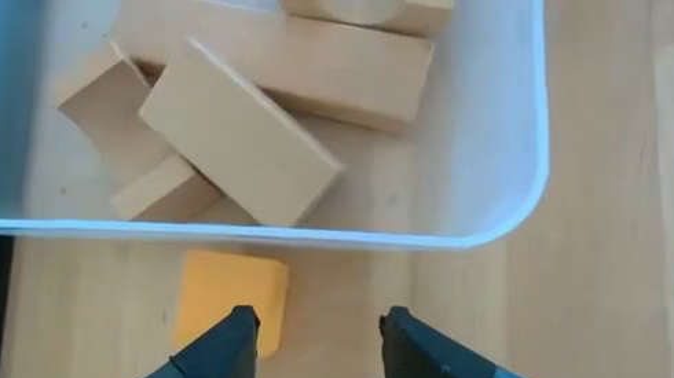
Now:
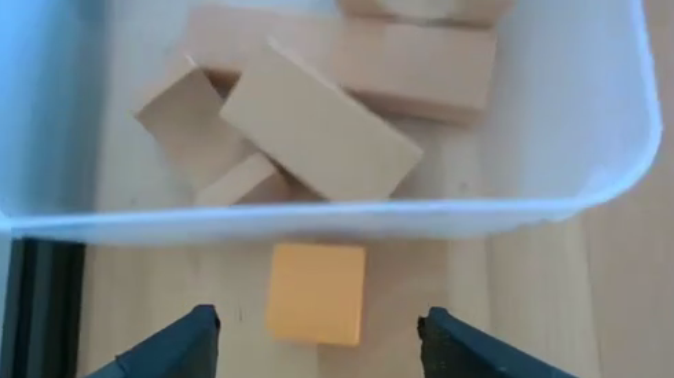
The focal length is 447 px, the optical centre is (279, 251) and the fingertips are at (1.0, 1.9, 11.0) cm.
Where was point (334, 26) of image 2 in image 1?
[272, 23]
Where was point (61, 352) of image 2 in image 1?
out of view
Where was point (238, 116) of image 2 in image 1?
[157, 116]
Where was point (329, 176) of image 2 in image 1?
[246, 189]
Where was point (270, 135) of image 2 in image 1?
[188, 139]
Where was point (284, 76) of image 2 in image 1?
[202, 79]
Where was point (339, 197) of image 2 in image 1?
[254, 209]
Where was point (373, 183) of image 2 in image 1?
[288, 201]
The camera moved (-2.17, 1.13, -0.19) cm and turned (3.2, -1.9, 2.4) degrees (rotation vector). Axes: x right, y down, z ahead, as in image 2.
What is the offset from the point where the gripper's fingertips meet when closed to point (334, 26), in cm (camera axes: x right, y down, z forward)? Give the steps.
In image 1: (272, 23)
Lens distortion: small
Without the rotation = (272, 23) rotated by (-3.2, 1.9, -2.4) degrees = (278, 54)
Shift in x = 278 - 334 = -56 px
Pixels from centre = 278 - 279 = -1 px
Depth = (focal length * move right - pixels from centre * move ahead) / shift = (447 * (-2.17) - (-1) * (-0.19)) / (-56) = (-969.99 - 0.19) / (-56) = -970.18 / (-56) = 17.3 cm
Right of the camera = (x - centre x) * depth / focal length = (334 - 279) * 17.3 / 447 = 2.1 cm
Down from the camera = (y - centre y) * depth / focal length = (26 - 251) * 17.3 / 447 = -8.7 cm
Offset = (right, down, depth) - fingertips = (2.1, -8.7, 17.3) - (1.0, 1.9, 11.0) = (1.1, -10.6, 6.3) cm
Between the fingers? no
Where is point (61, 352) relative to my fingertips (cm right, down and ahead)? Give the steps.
In image 1: out of view, so can't triangulate
Depth by eye: about 17.4 cm
Right of the camera = (x - centre x) * depth / focal length = (61 - 279) * 17.4 / 447 = -8.5 cm
Down from the camera = (y - centre y) * depth / focal length = (352 - 251) * 17.4 / 447 = 3.9 cm
Offset = (right, down, depth) - fingertips = (-8.5, 3.9, 17.4) - (1.0, 1.9, 11.0) = (-9.5, 2.0, 6.4) cm
Between the fingers? no
